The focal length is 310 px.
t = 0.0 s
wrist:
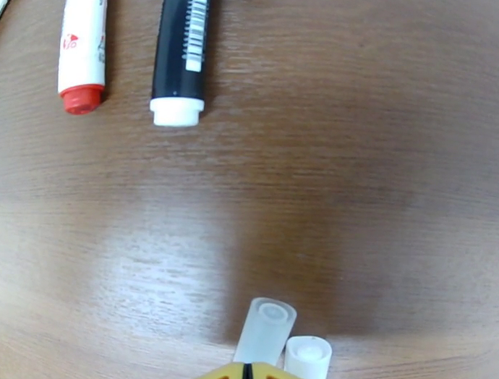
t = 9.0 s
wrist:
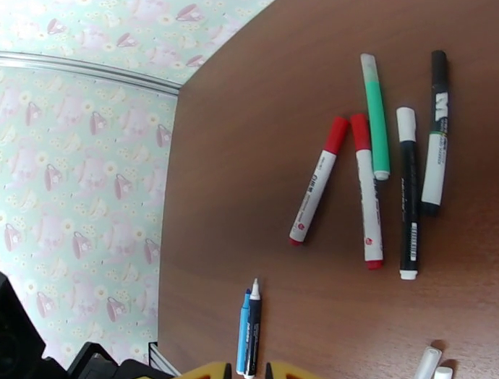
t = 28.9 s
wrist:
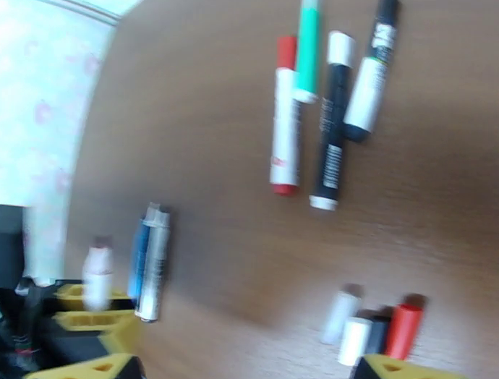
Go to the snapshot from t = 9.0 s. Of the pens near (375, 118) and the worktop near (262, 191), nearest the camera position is the pens.
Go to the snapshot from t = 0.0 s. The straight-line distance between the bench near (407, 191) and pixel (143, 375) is five inches.
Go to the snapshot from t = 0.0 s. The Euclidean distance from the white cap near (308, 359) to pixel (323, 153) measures three inches.
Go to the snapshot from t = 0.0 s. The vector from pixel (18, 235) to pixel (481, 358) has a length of nine inches.
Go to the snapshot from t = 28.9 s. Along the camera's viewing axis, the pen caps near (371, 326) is seven inches out.
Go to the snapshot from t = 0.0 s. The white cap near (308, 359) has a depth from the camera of four inches.
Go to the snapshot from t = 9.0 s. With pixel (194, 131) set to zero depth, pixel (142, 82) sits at six inches.
